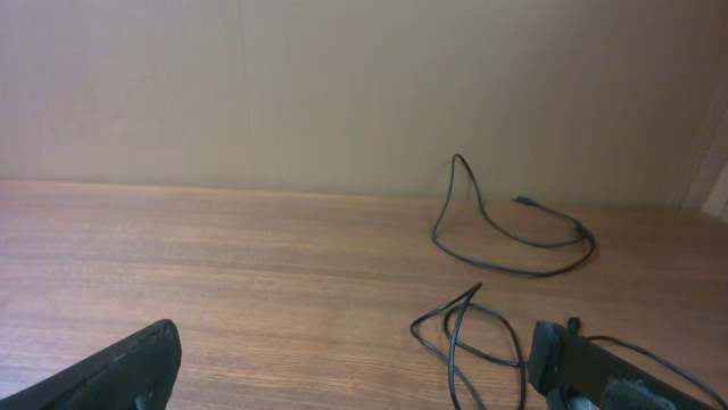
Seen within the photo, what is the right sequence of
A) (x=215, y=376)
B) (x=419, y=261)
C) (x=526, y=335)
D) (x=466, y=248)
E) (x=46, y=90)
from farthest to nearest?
(x=46, y=90) → (x=466, y=248) → (x=419, y=261) → (x=526, y=335) → (x=215, y=376)

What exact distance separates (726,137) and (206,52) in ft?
2.644

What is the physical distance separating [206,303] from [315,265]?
127 millimetres

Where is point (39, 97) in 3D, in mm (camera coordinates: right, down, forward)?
(-535, -178, 609)

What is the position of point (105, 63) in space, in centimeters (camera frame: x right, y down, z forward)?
(-40.4, -22.3, 57.8)

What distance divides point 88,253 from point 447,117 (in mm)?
533

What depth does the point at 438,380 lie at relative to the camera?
11.85 inches

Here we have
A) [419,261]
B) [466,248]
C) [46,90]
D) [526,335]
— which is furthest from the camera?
[46,90]

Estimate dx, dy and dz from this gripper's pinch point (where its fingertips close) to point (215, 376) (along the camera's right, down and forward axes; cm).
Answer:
(-11.8, 10.6, 20.6)

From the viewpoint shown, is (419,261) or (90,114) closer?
(419,261)

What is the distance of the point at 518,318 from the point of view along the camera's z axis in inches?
14.53

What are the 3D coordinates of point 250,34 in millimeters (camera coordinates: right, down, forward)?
(-163, -253, 547)

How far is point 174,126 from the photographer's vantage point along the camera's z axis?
0.617 meters

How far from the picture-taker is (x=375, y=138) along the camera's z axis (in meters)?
0.604

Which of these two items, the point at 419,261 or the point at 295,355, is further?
the point at 419,261

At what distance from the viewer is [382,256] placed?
1.524 ft

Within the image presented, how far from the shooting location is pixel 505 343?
339 millimetres

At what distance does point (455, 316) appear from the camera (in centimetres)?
37.1

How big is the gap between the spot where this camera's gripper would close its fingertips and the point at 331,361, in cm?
24.5

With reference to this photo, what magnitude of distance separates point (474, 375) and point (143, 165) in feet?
2.059

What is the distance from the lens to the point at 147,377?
80mm

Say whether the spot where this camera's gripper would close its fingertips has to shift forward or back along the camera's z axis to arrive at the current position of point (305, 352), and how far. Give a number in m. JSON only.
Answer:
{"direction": "forward", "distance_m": 0.230}

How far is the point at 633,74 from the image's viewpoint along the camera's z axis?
535mm

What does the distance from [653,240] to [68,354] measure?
2.277 ft

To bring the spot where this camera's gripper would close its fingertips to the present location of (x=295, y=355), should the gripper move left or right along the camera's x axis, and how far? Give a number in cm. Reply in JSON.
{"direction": "left", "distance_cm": 5.7}

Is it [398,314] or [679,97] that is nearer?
[398,314]

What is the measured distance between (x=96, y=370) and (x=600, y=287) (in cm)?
47.8
